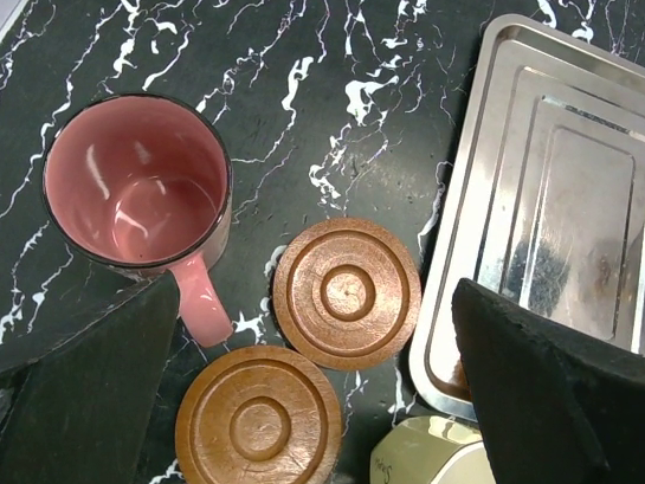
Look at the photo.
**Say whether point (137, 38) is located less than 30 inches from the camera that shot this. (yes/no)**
Yes.

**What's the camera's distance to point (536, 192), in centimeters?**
39.3 centimeters.

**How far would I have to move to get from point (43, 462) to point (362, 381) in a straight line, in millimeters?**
277 millimeters.

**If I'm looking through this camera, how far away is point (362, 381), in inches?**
13.2 inches.

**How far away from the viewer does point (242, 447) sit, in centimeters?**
30.6 centimeters.

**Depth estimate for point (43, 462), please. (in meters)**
0.077 meters.

